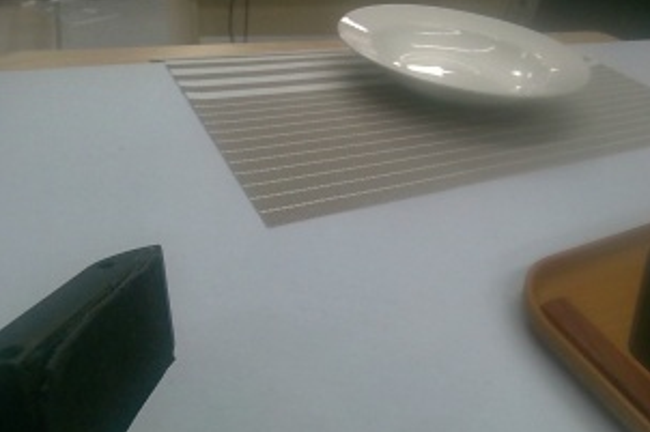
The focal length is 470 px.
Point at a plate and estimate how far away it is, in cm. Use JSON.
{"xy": [465, 50], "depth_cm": 45.1}
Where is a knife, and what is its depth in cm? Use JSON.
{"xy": [648, 409], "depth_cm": 16.3}
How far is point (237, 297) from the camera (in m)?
0.20
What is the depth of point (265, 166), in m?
0.28
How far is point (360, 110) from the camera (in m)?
0.35
